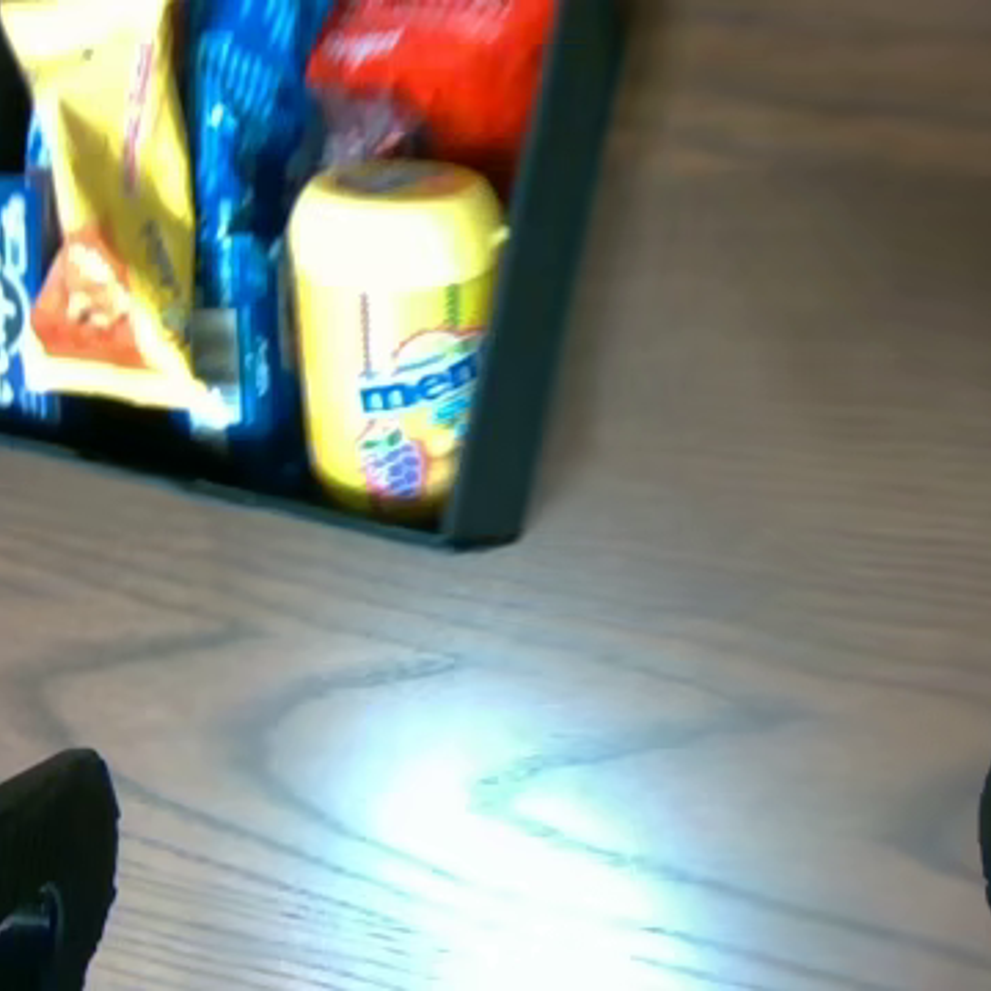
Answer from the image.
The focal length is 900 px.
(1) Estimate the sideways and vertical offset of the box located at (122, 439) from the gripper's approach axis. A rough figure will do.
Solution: You'd move 14 cm left and 4 cm down.
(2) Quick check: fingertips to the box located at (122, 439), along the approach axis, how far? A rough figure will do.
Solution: About 21 cm, forward only.
